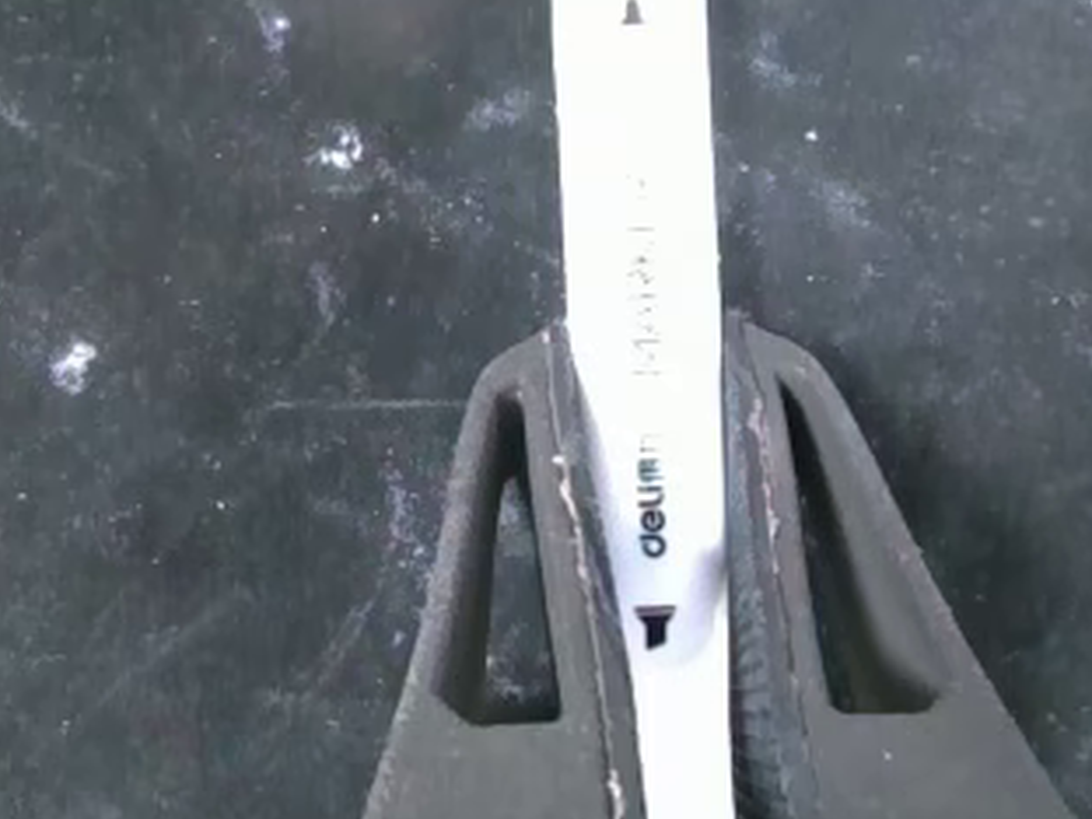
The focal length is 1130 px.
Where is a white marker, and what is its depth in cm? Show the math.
Location: (628, 201)
Endpoints: (573, 353), (720, 346)
Size in the image = sqrt((720 - 573)^2 + (353 - 346)^2) = 147 px
Physical size ≈ 1.4 cm
Distance = focal length * physical size / size in the image = 1130 * 1.4 / 147 = 10.8 cm
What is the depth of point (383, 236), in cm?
12.5
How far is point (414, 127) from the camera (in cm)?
12.6
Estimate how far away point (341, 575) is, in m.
0.123
